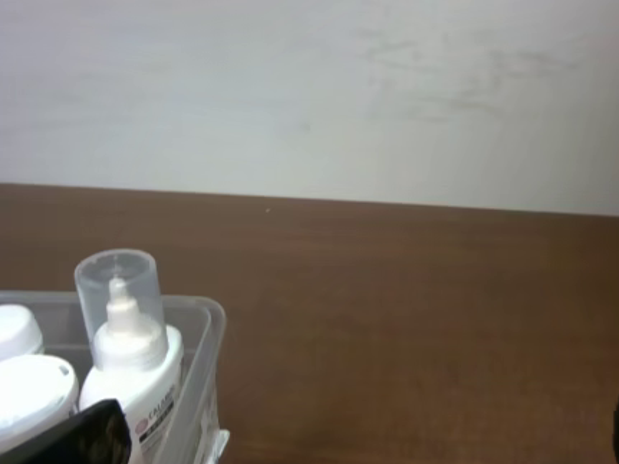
The white plastic bottle at 134,377 lies ahead of the gripper tips, along the gripper axis, by 3.3 inches.
The side-to-side move that centers the gripper on the white plastic bottle at 134,377 is 3.6 inches left.
